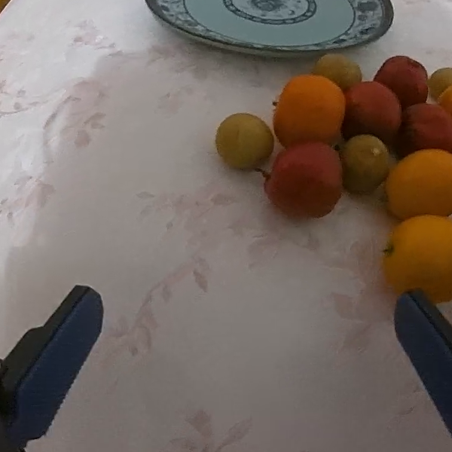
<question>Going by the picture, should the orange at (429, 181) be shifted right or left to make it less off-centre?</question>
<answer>left</answer>
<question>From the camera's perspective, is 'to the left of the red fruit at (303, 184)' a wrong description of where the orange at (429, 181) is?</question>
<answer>yes</answer>
